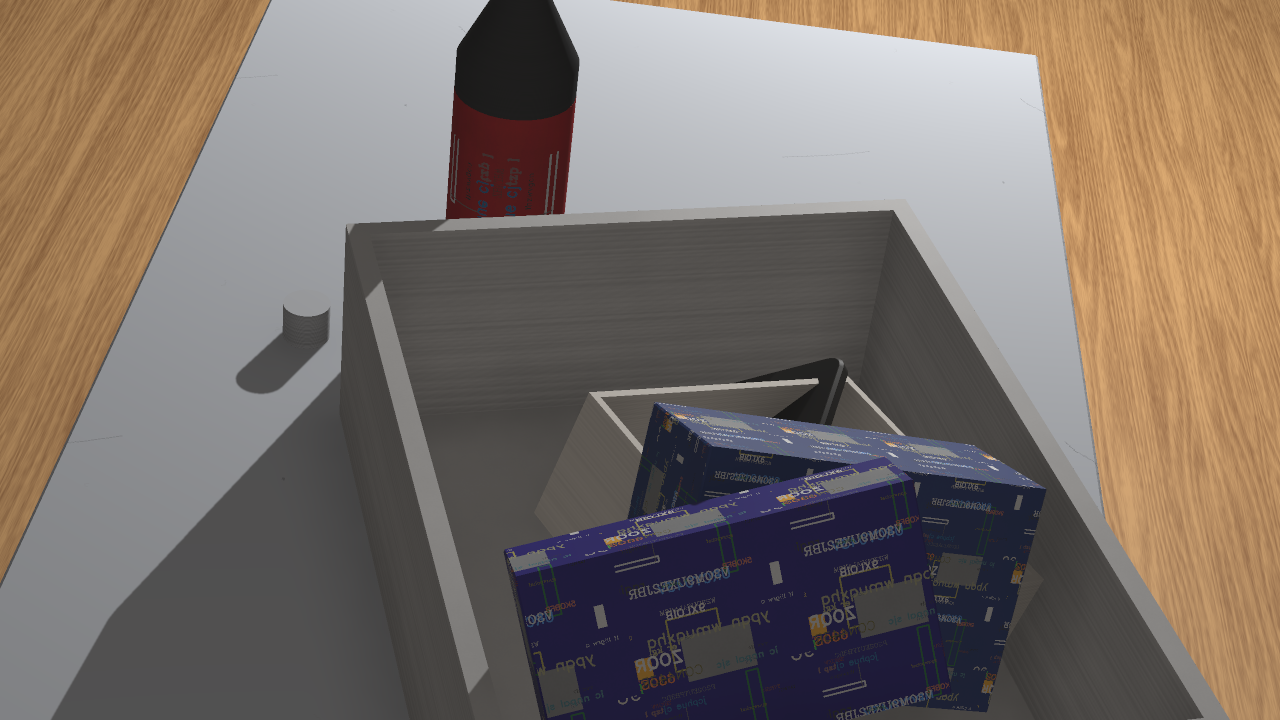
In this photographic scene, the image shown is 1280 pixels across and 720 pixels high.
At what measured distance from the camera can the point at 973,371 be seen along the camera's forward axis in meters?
1.108

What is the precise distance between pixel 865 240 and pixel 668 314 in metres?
0.112

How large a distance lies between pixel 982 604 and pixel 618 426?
178 mm

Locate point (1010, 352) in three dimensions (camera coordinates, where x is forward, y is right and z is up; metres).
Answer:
(1.315, 0.216, 0.004)

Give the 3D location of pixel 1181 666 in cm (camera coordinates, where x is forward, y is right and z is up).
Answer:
(92.9, 22.3, -12.6)

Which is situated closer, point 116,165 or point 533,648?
point 533,648

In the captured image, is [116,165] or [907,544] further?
[116,165]

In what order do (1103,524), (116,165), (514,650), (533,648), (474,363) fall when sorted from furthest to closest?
1. (116,165)
2. (474,363)
3. (514,650)
4. (1103,524)
5. (533,648)

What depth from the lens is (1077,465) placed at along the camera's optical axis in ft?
4.046

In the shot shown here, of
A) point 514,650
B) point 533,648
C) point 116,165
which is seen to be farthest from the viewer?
point 116,165

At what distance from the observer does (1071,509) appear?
101.1 cm

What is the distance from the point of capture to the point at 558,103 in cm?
123.0

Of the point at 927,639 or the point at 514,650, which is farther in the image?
the point at 514,650

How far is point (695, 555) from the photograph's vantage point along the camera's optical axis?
2.865 feet

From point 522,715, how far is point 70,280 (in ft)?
4.830

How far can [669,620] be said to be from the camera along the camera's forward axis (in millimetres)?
876

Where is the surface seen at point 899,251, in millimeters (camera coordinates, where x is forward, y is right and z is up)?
(1193, 137, 57)

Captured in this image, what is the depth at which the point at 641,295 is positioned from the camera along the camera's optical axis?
119.1 centimetres

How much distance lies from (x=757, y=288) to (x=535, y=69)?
16.8 centimetres

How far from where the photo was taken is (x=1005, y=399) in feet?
3.522

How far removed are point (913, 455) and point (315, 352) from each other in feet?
1.284

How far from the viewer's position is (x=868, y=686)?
895 mm

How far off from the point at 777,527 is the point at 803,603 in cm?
3.3
